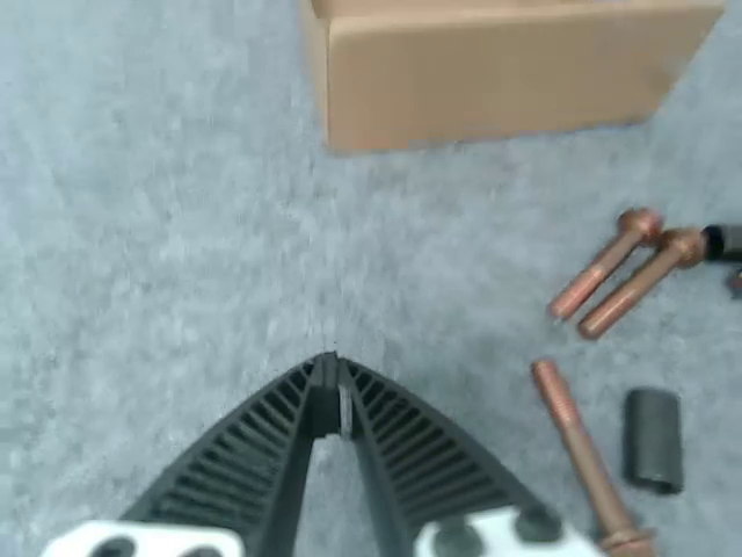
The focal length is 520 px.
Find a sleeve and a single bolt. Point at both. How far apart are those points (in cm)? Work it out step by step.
Sleeve: at (653, 439), depth ~ 18.7 cm
Single bolt: at (579, 455), depth ~ 18.9 cm
Offset across the image ~ 2.6 cm
Depth offset = 18.9 - 18.7 = 0.2 cm
Straight-line distance = sqrt(offset across the image**2 + depth offset**2) = sqrt(2.6**2 + 0.2**2) = 2.6 cm
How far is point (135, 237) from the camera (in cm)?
23.9
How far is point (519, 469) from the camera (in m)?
0.193
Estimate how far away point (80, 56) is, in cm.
30.7
